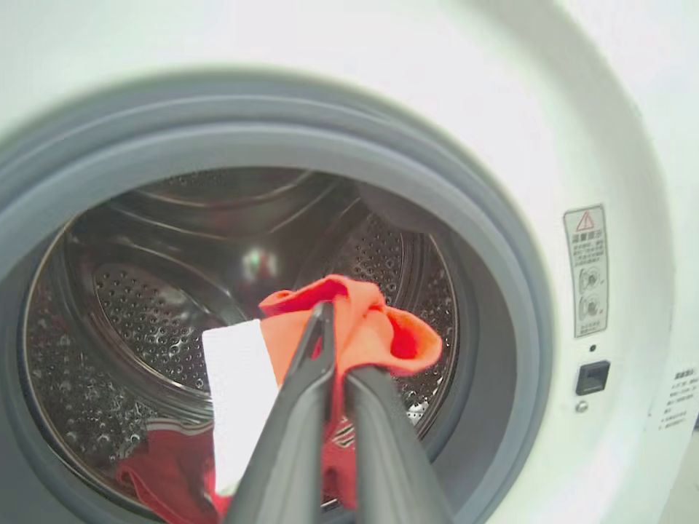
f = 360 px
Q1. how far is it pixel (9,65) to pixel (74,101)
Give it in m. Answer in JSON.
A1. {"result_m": 0.021}

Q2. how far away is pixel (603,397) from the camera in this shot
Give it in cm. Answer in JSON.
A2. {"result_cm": 19.3}

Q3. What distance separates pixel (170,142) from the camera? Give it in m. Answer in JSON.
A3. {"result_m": 0.124}

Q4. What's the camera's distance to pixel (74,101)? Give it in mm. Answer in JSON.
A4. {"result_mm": 118}

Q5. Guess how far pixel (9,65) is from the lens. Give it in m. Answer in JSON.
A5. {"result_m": 0.111}

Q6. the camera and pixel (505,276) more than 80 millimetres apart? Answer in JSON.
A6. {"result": true}

